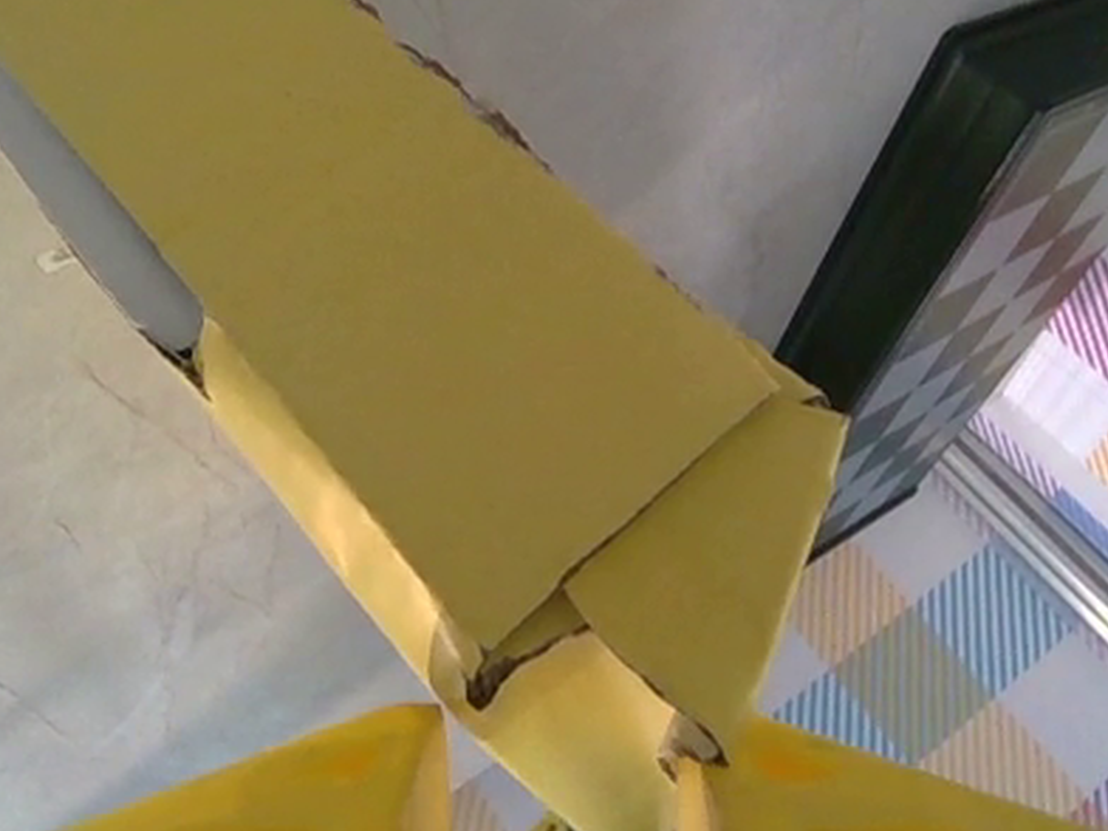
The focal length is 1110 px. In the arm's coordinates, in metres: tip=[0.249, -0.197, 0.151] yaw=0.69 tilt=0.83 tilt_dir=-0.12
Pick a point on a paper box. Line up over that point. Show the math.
Paper box: pixel (549, 467)
Spot straight below the gripper: (558, 762)
Error right in the image ≈ 0.011 m
Error up in the image ≈ 0.015 m
Image right, in the arm's axes = (cos(yaw), sin(yaw)) = (cos(0.69), sin(0.69)) = (0.771, 0.637)
Image up, in the arm's axes = (-sin(yaw), cos(yaw)) = (-0.637, 0.771)
Move = error right · image right + error up · image up = 0.011 · (0.771, 0.637) + 0.015 · (-0.637, 0.771) = (-0.001, 0.019) m
Target = tip + move = (0.249, -0.197) + (-0.001, 0.019) = (0.248, -0.178) m
Length of the move = √((-0.001)² + 0.019²) = 0.019 m
Lined up before the move (within 0.02 m)? 0.019 < 0.02, so yes
